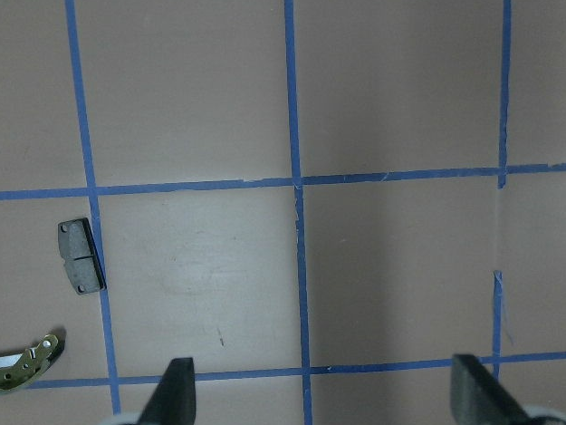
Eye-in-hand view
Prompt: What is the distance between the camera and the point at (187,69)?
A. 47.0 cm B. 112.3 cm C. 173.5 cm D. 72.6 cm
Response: A. 47.0 cm

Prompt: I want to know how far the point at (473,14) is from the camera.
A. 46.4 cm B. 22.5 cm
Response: A. 46.4 cm

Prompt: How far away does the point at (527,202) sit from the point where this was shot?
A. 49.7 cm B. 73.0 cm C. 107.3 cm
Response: A. 49.7 cm

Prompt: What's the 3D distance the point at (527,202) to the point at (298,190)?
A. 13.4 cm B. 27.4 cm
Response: B. 27.4 cm

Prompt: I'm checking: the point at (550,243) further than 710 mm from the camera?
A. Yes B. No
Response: B. No

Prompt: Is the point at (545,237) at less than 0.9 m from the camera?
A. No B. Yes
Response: B. Yes

